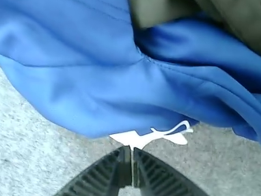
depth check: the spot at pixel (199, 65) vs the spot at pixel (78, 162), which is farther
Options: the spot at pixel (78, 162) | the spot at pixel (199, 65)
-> the spot at pixel (78, 162)
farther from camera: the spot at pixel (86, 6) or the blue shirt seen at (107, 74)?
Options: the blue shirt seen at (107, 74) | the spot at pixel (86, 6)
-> the blue shirt seen at (107, 74)
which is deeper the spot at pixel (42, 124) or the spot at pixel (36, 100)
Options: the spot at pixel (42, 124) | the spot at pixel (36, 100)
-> the spot at pixel (42, 124)
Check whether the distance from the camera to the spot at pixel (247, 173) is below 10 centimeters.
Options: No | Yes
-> No
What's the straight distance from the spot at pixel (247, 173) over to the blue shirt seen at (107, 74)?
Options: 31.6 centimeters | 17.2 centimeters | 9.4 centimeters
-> 17.2 centimeters
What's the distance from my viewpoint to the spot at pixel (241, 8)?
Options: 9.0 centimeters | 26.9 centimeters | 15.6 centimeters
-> 15.6 centimeters
